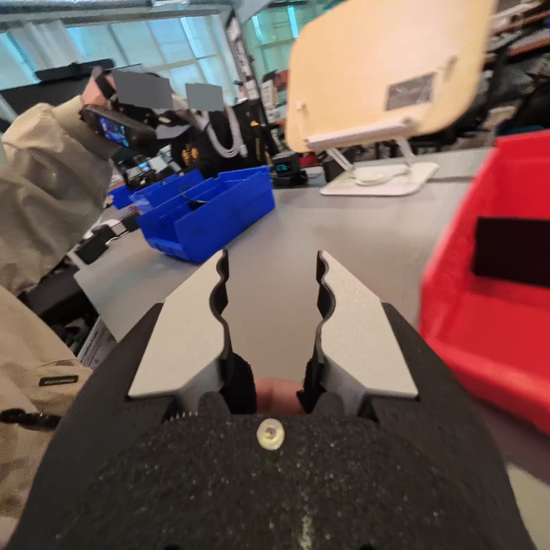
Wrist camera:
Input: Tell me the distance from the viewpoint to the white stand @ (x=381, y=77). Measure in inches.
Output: 15.6 in
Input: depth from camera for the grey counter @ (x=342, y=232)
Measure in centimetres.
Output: 42.2 cm
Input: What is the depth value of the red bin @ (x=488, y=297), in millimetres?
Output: 232 mm
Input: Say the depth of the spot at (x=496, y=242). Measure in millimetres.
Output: 222 mm
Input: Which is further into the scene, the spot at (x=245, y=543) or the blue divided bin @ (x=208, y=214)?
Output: the blue divided bin @ (x=208, y=214)
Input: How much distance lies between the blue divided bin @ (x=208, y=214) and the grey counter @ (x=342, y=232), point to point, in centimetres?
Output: 26.8 cm
